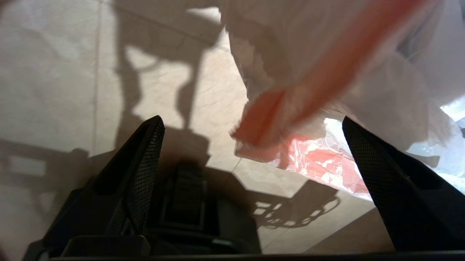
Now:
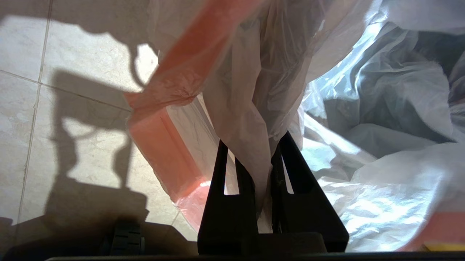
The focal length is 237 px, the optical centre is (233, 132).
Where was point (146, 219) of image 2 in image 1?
[207, 164]
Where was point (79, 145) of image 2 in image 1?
[141, 79]
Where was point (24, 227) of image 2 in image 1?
[99, 159]
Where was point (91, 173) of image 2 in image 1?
[154, 111]
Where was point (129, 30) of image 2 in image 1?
out of view
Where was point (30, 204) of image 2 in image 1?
[102, 139]
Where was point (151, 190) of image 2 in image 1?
[214, 133]
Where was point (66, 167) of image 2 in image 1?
[131, 102]
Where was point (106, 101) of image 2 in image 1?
[170, 24]
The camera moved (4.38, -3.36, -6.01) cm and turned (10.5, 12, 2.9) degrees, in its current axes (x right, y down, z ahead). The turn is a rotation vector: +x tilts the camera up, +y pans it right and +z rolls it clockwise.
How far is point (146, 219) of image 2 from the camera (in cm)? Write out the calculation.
Match in image 1: (207, 164)
Lens distortion: small
With the camera's turn undone = (207, 164) rotated by (-10.5, -12, -2.9) degrees = (155, 215)
Parallax in x = 155 - 146 = 9 px, too small to triangulate
Depth ≈ 55.0 cm
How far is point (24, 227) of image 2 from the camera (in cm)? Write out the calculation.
Match in image 1: (99, 159)
Lens distortion: small
With the camera's turn undone = (99, 159) rotated by (-10.5, -12, -2.9) degrees = (18, 223)
Parallax in x = 18 - 24 = -6 px, too small to triangulate
Depth ≈ 48.2 cm
